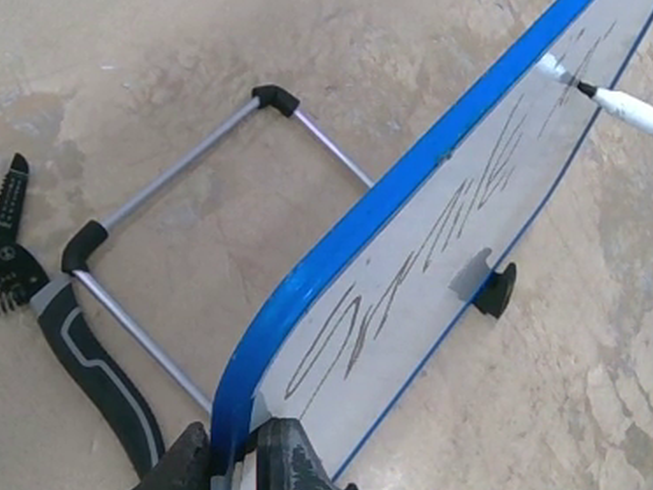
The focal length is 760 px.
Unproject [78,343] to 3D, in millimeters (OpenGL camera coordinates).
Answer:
(-101, -40, -298)

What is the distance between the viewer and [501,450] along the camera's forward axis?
0.379 m

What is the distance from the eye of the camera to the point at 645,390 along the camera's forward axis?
0.438 m

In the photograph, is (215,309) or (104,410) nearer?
(104,410)

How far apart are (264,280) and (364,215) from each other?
241mm

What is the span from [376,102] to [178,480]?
35.5 cm

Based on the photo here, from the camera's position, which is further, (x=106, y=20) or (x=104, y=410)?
(x=106, y=20)

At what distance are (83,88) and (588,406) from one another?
0.312m

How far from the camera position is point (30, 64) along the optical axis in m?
0.353

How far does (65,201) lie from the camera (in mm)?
332

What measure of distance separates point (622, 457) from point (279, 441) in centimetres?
34.6

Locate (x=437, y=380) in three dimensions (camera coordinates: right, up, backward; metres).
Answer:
(0.056, -0.068, -0.380)

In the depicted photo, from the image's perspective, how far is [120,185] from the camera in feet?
1.138

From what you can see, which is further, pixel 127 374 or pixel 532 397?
pixel 532 397

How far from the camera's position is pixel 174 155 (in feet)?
1.200

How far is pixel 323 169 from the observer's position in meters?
0.402

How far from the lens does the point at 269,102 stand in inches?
15.78

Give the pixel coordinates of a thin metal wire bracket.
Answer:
(220, 137)
